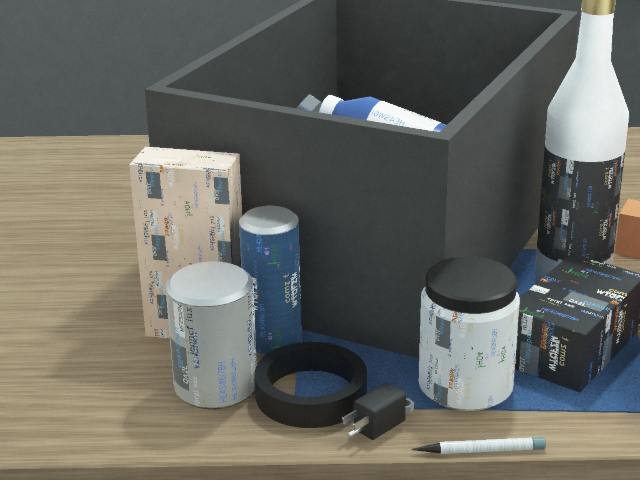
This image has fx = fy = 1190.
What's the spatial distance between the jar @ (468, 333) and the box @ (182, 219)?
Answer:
around 279 millimetres
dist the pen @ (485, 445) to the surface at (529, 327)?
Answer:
around 131 millimetres
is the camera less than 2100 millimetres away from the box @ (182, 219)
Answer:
yes
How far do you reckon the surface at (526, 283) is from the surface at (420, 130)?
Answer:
around 281 millimetres
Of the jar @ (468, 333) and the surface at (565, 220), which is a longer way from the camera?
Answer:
the surface at (565, 220)
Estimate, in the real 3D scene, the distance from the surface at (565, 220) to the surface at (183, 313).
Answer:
around 394 millimetres
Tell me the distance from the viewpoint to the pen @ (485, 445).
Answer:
around 969 millimetres
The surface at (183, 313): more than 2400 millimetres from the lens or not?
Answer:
no
